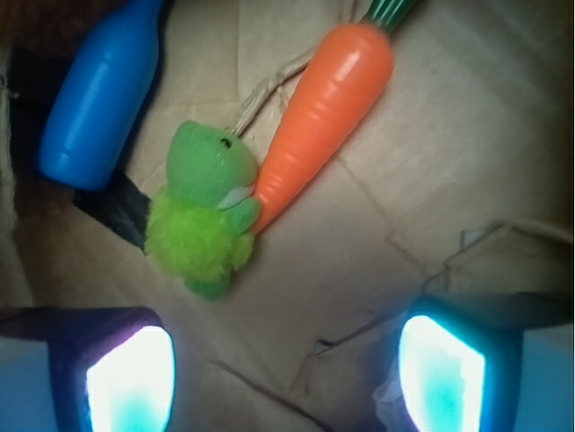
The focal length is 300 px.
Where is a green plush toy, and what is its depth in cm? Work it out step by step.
Position in the image: (202, 215)
Opposite edges: (185, 277), (231, 135)
Size in pixels = √((231 - 185)² + (277 - 135)²) = 149 px
Actual size ≈ 5.7 cm
Depth = focal length · actual size / size in pixels = 300 · 5.7 / 149 = 11.5 cm
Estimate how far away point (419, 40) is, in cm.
11.2
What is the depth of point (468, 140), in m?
0.11
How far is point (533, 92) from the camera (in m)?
0.10
